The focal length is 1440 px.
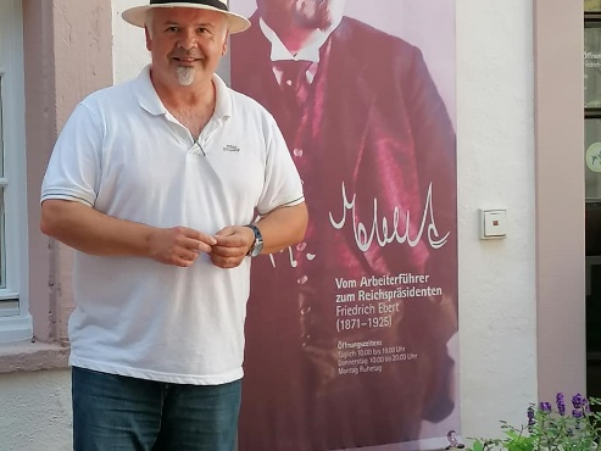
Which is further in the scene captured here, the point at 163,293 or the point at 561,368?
the point at 561,368

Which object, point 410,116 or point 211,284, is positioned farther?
point 410,116

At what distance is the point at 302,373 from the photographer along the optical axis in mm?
5035

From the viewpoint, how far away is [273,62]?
493cm

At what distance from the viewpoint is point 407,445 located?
5251mm

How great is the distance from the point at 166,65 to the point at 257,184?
1.50ft

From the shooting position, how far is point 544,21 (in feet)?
17.9

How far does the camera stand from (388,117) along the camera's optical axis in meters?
5.13

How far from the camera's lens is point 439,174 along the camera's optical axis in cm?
525

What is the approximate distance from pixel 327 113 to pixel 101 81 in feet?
2.64

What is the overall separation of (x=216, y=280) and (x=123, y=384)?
415mm

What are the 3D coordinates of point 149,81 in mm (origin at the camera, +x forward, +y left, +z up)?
(4369, 458, 438)

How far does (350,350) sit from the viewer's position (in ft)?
16.8

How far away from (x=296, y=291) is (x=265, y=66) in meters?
0.79

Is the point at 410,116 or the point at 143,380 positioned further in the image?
the point at 410,116

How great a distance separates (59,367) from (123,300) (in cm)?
60

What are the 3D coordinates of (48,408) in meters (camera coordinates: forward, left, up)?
(4.80, 0.84, -0.61)

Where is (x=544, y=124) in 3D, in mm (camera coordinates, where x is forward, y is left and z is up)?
(5481, -926, 382)

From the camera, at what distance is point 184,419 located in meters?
4.40

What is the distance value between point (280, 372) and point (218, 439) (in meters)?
0.60

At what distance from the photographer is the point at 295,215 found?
4.50 m
